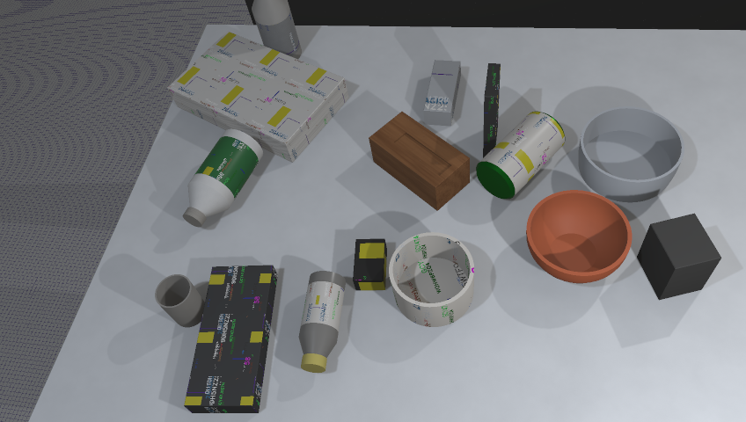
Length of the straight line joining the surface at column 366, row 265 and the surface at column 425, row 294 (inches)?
3.3
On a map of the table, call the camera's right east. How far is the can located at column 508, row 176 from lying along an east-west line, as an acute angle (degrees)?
46
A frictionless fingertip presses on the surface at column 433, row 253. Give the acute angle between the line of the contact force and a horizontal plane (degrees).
2
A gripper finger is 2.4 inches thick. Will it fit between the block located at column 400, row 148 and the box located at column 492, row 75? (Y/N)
N
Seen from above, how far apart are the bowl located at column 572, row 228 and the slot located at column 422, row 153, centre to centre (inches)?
9.2
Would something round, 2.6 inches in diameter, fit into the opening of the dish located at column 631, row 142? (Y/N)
Y
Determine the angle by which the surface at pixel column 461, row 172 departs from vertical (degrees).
0
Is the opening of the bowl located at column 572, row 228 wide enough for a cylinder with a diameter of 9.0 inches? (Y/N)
N
